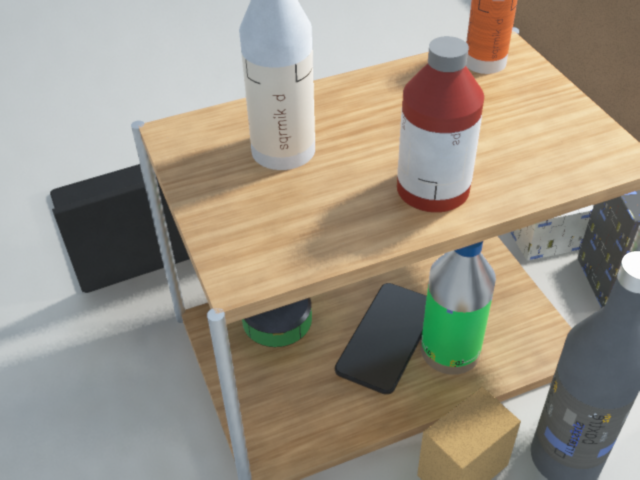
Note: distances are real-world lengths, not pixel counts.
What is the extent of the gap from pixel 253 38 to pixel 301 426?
433 mm

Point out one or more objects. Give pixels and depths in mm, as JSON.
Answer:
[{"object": "box", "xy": [469, 441], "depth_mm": 769}]

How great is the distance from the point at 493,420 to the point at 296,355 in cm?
25.3

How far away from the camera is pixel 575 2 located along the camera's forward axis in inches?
48.89

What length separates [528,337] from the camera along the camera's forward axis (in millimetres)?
947

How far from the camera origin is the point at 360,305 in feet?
3.236

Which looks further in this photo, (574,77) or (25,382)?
(574,77)

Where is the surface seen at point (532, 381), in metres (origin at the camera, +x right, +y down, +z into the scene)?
(0.242, 0.161, 0.903)

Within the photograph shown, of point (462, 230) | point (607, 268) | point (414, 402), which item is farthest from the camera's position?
point (607, 268)

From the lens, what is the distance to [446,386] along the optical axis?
900mm

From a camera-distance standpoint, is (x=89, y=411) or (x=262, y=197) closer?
(x=262, y=197)

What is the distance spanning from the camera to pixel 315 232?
0.670m

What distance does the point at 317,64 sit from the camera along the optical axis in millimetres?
1394

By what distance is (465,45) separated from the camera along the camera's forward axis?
60.6 centimetres

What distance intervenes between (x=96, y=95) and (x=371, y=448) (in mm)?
802

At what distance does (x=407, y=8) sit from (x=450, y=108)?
38.42 inches

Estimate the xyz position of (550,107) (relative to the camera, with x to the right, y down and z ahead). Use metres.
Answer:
(0.229, -0.131, 0.787)

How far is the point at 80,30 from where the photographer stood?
1.490 meters
